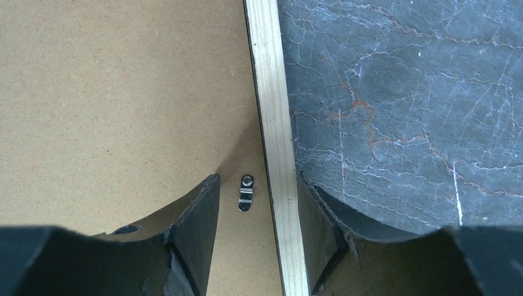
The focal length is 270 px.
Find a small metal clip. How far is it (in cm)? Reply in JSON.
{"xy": [247, 180], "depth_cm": 16.2}
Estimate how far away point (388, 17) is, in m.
0.150
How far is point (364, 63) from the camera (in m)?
0.155
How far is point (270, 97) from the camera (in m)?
0.142
